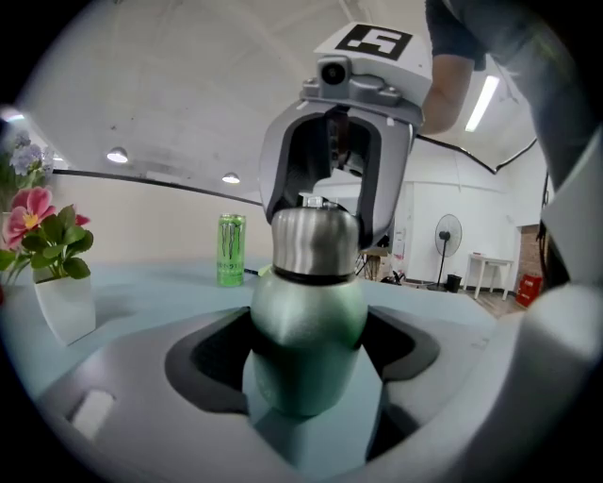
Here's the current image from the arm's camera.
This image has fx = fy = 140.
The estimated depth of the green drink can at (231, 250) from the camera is 252 mm.
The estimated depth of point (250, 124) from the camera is 2924 mm.
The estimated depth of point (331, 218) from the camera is 75 mm.
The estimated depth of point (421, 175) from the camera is 2371 mm.
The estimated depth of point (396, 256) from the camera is 2952 mm.
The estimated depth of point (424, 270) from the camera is 2508 mm.
